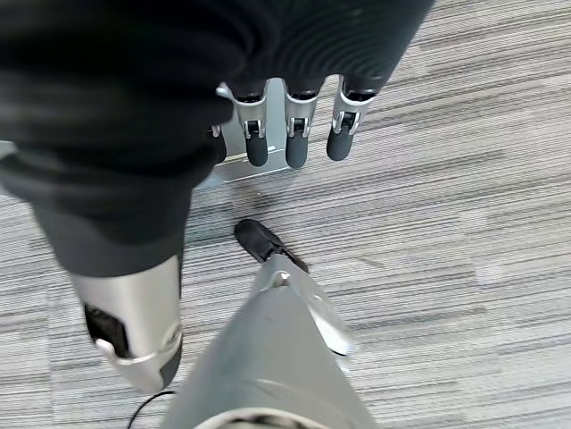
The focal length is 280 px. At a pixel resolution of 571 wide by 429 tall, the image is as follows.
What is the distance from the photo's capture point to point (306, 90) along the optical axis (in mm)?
98

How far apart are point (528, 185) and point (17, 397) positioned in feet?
3.881

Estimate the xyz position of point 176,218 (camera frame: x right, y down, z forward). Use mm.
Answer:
(-24, -2, 70)

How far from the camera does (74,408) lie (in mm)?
612

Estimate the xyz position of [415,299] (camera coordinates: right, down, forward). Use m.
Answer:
(0.286, 0.144, 0.562)

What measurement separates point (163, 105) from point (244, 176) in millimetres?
543

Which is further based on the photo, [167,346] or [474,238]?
[474,238]

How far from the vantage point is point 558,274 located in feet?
1.767

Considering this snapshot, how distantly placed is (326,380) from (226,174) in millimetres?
484

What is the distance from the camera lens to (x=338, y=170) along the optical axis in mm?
591

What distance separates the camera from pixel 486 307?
1.805 feet

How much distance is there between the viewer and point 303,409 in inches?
3.82

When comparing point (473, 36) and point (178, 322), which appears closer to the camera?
point (178, 322)

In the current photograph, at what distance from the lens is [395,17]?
2.48 inches

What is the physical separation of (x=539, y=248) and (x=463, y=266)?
14.8 cm

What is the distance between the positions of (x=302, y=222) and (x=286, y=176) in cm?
10.4

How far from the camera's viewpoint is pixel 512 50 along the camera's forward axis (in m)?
0.572

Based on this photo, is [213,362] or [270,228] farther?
[270,228]

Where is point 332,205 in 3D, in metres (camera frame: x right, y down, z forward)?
(0.126, -0.047, 0.585)

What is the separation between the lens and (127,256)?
74 millimetres

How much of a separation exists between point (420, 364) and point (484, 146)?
45.2 centimetres
